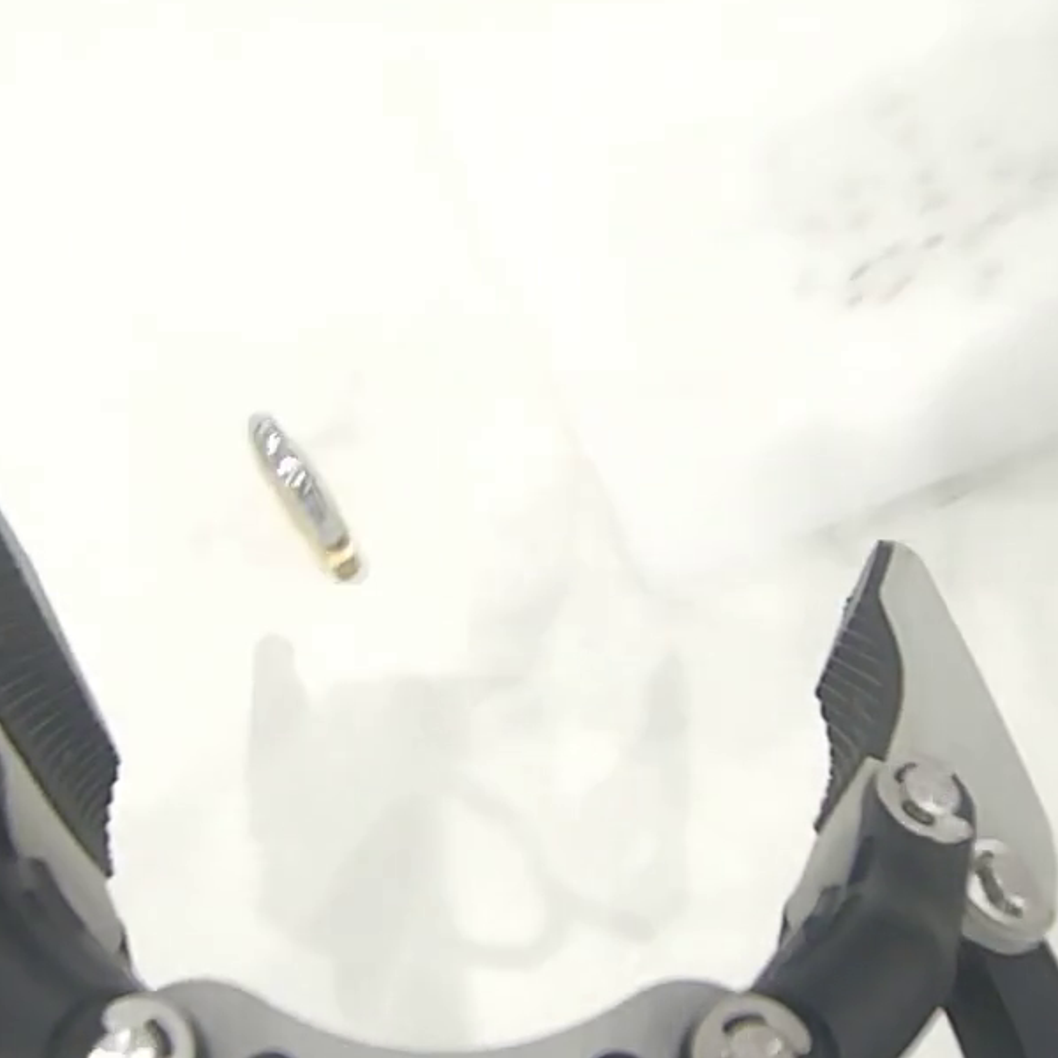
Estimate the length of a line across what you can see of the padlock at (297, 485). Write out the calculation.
Physical span ≈ 5.5 cm
Opposite edges: (255, 415), (353, 579)
Span in the image = √((353 − 255)² + (579 − 415)²) = 191 px
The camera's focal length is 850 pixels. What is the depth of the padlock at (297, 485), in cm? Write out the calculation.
Distance = focal length × physical span / span in the image = 850 × 5.5 / 191 = 24.5 cm
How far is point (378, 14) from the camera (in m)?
0.286
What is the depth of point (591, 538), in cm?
25.8
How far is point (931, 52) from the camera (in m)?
0.300
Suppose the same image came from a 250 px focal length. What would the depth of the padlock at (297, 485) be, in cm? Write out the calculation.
Distance = focal length × physical span / span in the image = 250 × 5.5 / 191 = 7.2 cm
